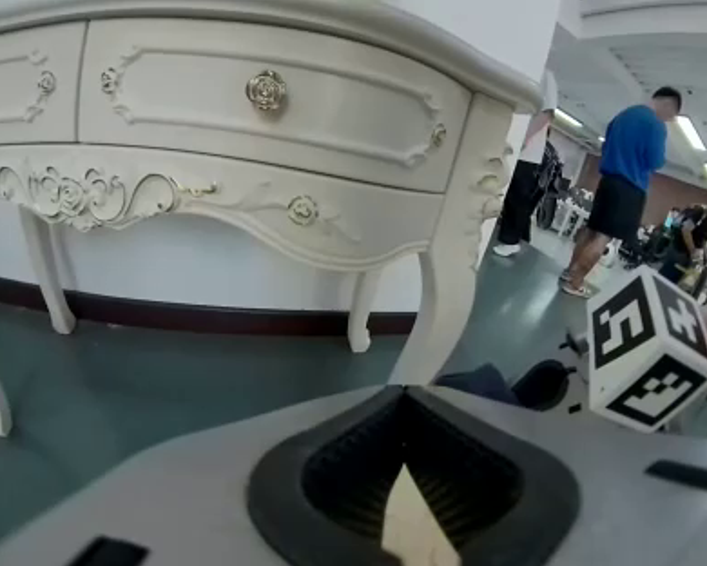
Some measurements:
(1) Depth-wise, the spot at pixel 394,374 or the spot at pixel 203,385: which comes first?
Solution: the spot at pixel 394,374
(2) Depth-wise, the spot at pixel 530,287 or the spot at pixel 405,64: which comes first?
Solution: the spot at pixel 405,64
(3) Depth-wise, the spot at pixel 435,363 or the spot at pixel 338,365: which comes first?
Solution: the spot at pixel 435,363
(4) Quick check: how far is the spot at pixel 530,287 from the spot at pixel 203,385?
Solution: 188.1 cm
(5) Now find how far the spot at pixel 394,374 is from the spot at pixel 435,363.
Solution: 10.0 cm
